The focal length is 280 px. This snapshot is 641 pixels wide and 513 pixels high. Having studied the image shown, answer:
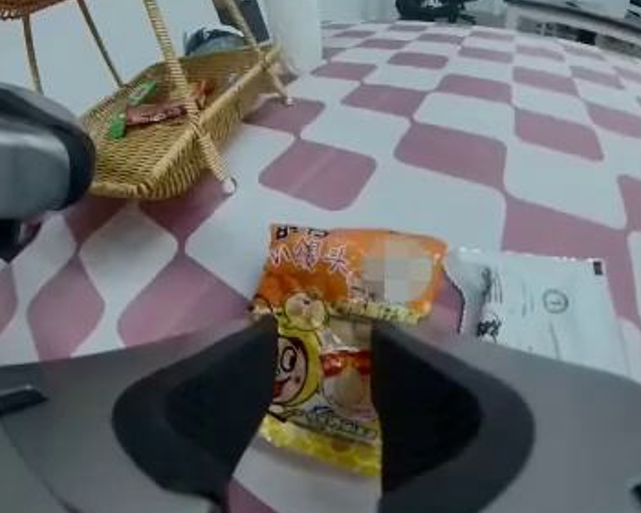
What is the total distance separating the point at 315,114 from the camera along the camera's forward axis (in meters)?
0.250

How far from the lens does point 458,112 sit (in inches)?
8.55

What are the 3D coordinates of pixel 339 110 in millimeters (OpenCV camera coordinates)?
(19, -145, 249)

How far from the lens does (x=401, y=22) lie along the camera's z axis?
17.68 inches

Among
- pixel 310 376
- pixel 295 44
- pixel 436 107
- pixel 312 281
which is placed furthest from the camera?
pixel 295 44

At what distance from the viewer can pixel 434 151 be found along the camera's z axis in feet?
0.630

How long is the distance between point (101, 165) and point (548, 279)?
35.9cm

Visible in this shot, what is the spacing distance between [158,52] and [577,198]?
4.567 feet

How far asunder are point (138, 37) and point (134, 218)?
1150 mm

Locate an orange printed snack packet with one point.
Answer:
(348, 297)

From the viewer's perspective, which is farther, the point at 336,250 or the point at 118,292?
the point at 118,292

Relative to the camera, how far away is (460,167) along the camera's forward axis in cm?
17.8

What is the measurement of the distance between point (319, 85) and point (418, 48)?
7.79 inches

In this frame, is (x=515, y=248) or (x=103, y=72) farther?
(x=103, y=72)

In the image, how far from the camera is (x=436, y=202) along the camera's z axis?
0.164m

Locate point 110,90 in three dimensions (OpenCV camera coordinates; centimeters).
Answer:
(-83.8, -59.2, 79.4)

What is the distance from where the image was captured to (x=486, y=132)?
0.195 m

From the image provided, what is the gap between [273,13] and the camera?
0.255 metres
